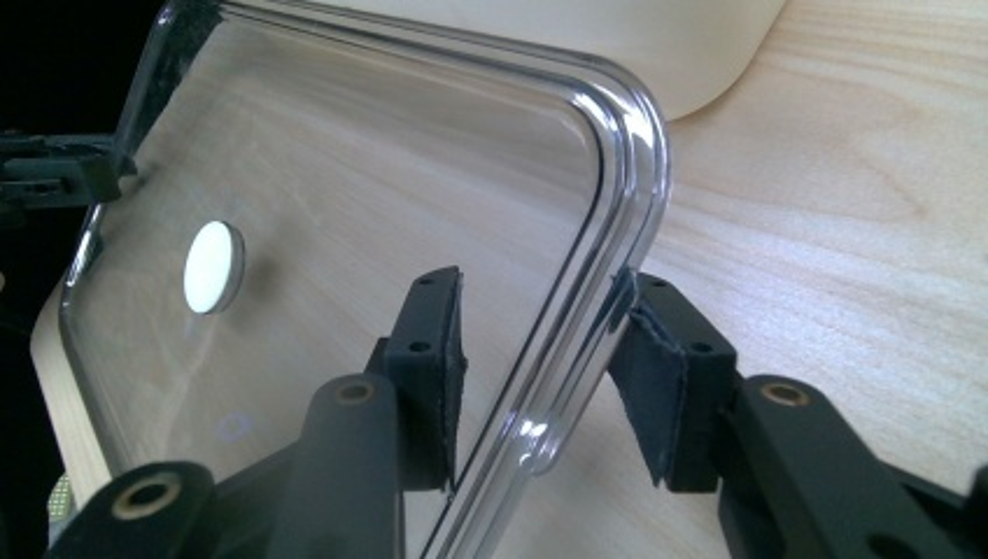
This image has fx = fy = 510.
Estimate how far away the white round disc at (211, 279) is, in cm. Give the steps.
Actual size ≈ 3.6 cm
Opposite edges: (204, 314), (223, 223)
Size in the image = sqrt((223 - 204)^2 + (314 - 223)^2) = 93 px
Distance from the camera = focal length * actual size / size in the image = 510 * 3.6 / 93 = 19.7 cm
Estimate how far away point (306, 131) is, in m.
0.222
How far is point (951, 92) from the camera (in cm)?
10.6
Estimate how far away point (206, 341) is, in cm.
21.4
